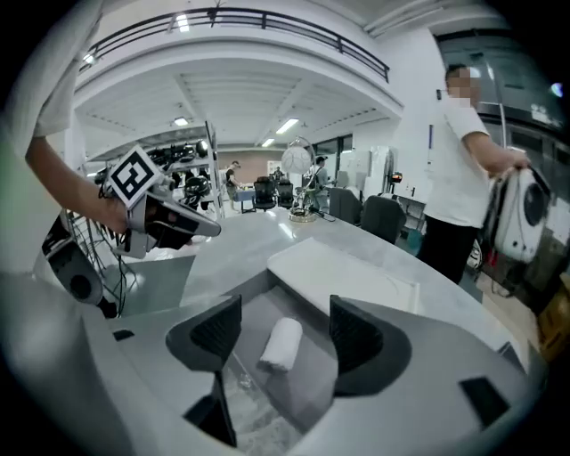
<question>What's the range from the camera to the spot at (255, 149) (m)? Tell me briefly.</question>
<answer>Depth: 4.593 m.</answer>
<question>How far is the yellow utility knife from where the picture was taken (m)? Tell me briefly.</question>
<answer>There isn't a yellow utility knife in this view.</answer>
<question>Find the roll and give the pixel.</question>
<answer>(281, 343)</answer>
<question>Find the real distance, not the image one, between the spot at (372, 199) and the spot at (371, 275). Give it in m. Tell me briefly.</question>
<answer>Estimated: 1.155 m.</answer>
